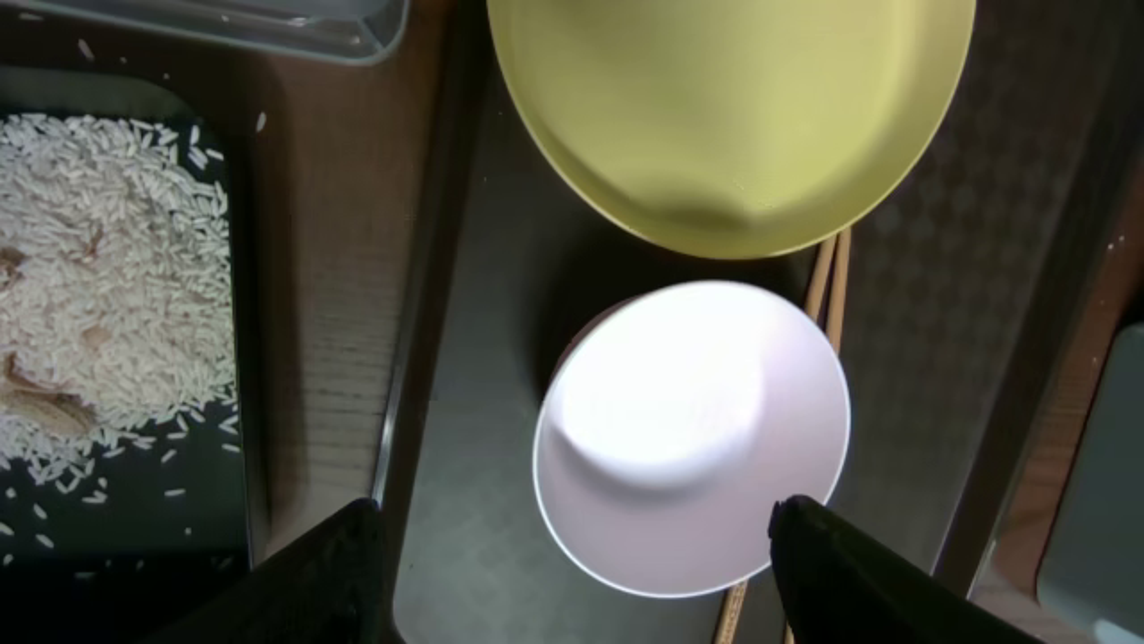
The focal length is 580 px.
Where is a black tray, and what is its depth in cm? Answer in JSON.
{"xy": [120, 533], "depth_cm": 21.7}
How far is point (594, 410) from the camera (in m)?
0.24
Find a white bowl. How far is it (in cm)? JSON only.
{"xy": [692, 426], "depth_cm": 25.5}
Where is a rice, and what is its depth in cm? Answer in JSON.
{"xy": [117, 331], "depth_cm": 19.7}
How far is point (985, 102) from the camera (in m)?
0.25
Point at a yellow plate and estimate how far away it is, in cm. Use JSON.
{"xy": [733, 117], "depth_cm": 23.0}
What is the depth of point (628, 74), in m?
0.22
